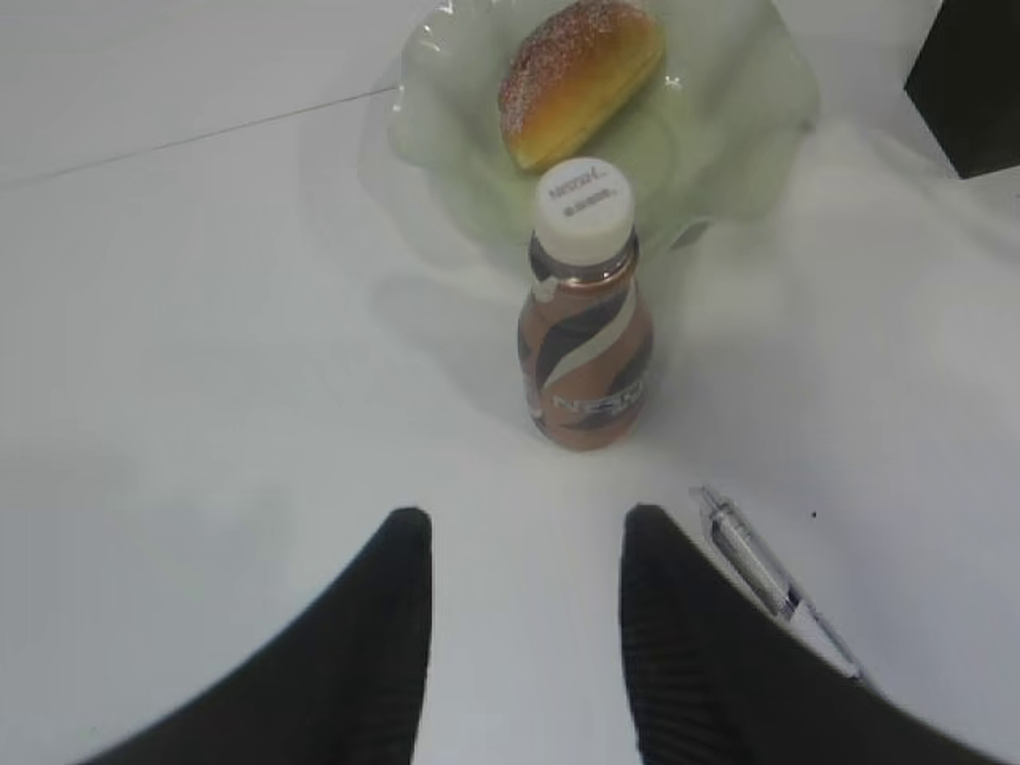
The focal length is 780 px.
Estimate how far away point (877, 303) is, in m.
0.400
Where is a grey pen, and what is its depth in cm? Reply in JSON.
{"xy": [730, 534], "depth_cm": 34.6}
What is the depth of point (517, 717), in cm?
33.0
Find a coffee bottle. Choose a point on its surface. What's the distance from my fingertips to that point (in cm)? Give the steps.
Where the fingertips would meet: at (526, 563), depth ≈ 12.0 cm
Coffee bottle: at (585, 322), depth ≈ 28.0 cm
Ahead = object depth - fingertip depth = 28.0 - 12.0 = 16.0 cm
Right of the fingertips ≈ 2.4 cm
Down from the fingertips ≈ -4.4 cm
Total distance = √(ahead² + right² + down²) = √(16.0² + 2.4² + (-4.4)²) = 16.8 cm
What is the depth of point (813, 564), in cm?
34.7
